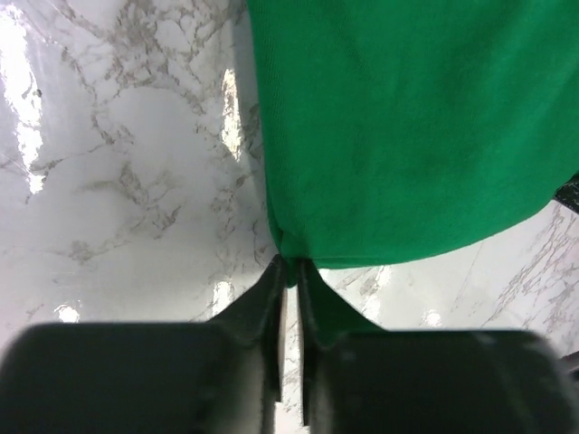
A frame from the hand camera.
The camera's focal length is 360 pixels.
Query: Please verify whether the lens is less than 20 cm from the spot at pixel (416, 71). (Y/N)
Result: Y.
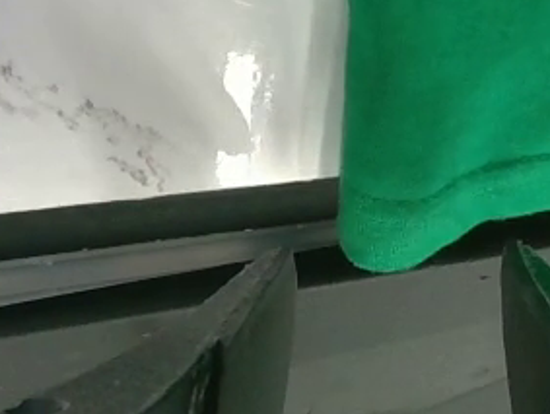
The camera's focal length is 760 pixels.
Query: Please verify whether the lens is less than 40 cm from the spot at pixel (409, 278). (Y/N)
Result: Y.
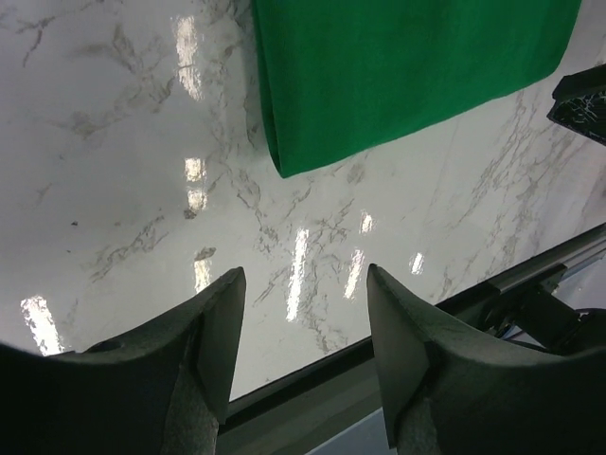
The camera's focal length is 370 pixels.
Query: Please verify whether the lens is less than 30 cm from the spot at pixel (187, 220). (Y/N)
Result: Y.
